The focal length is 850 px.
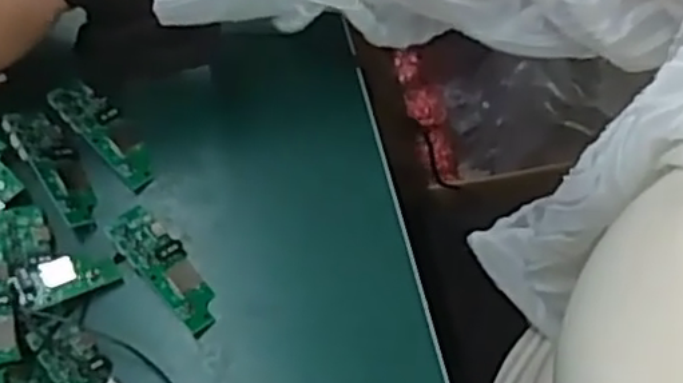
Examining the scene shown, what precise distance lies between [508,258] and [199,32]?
25.4 centimetres

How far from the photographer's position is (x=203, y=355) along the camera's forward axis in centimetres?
40.8

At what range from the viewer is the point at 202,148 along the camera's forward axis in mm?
455

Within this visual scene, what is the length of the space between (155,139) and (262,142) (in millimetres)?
56

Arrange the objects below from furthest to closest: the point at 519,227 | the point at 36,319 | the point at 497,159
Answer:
the point at 497,159 → the point at 519,227 → the point at 36,319

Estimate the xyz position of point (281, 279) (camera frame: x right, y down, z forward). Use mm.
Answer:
(-30, 45, 431)

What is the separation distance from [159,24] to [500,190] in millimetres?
523

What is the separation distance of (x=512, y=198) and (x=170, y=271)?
0.505 m

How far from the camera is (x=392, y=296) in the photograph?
0.431 metres

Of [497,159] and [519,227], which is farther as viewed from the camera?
[497,159]

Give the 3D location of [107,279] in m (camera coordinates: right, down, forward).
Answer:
(-0.114, 0.043, 0.418)

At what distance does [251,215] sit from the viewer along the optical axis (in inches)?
17.41

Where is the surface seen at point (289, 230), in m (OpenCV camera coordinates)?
(-0.027, 0.020, 0.441)

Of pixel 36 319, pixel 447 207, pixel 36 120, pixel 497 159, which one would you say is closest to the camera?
pixel 36 319

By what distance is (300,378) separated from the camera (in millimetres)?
409

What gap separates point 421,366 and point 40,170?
214 mm

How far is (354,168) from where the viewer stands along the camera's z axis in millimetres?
454

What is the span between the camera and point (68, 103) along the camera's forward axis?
454 mm

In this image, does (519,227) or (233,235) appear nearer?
(233,235)

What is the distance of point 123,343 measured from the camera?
40.5cm

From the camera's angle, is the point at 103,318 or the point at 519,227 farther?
the point at 519,227

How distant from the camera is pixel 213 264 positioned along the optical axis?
0.428 metres
